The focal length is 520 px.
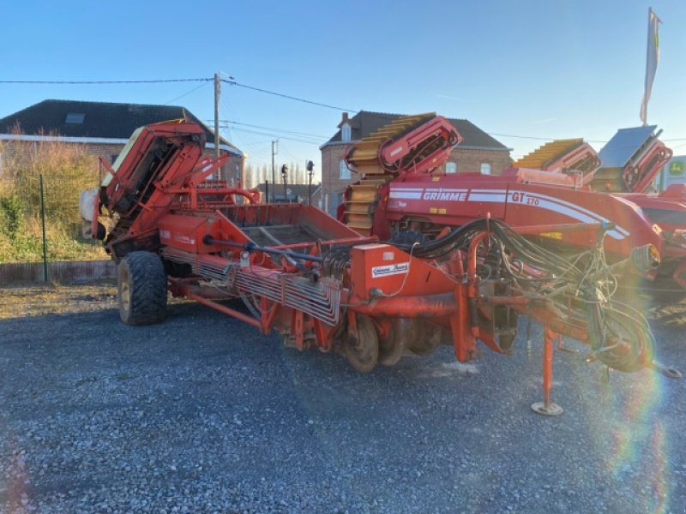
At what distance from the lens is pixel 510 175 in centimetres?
713

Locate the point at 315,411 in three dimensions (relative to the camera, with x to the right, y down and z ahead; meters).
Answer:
(-0.21, 1.19, 4.00)

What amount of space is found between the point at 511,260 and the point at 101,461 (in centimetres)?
323

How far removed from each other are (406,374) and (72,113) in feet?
97.2

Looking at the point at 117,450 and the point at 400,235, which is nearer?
the point at 117,450

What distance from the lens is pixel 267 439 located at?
3564mm

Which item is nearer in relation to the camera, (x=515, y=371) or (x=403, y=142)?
(x=515, y=371)

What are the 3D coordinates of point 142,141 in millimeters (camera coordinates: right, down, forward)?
(-2704, -1558, 7027)

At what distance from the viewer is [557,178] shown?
782cm

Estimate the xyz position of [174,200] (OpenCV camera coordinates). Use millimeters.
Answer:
(-2359, -786, 7285)

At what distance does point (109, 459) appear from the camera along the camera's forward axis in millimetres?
3281

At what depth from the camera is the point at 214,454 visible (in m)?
3.35

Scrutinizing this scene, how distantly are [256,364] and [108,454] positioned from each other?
1843 millimetres

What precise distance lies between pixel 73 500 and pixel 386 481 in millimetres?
1749

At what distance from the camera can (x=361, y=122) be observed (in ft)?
118

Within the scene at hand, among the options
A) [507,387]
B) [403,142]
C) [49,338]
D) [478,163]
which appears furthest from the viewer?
[478,163]

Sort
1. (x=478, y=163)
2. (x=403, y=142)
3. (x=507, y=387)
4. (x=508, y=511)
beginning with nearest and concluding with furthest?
(x=508, y=511), (x=507, y=387), (x=403, y=142), (x=478, y=163)

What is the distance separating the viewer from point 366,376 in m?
4.71

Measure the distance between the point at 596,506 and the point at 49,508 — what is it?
116 inches

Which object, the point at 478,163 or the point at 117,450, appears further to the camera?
the point at 478,163

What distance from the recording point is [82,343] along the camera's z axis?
5.79 metres

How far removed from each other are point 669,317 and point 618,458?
4.71 meters

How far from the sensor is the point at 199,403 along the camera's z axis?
162 inches
